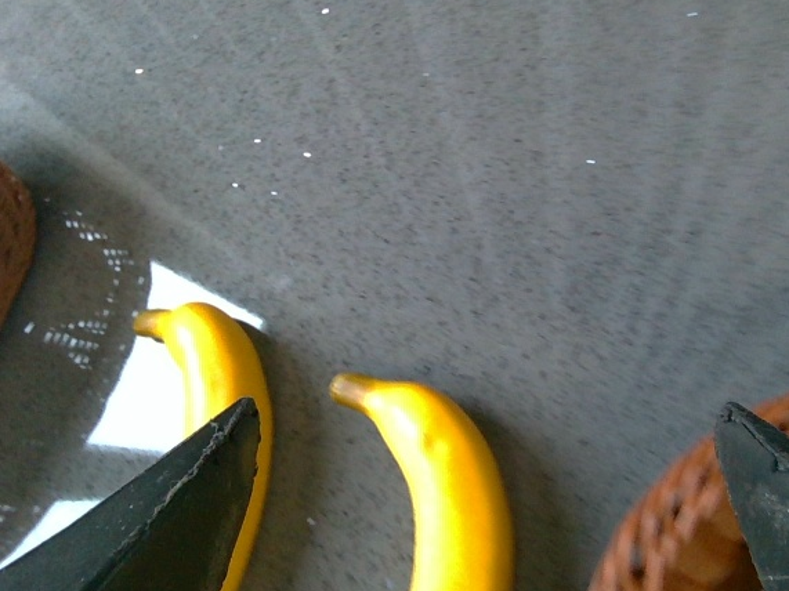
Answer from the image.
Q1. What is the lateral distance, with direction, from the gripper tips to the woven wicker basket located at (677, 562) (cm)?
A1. Right: 6.2 centimeters

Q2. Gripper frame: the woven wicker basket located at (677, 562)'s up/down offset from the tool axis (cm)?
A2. Down: 8.0 centimeters

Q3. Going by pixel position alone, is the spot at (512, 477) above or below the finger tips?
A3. Below

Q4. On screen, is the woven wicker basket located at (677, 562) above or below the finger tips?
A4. Below

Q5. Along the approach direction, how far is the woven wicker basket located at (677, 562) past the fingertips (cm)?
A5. 2.5 centimeters

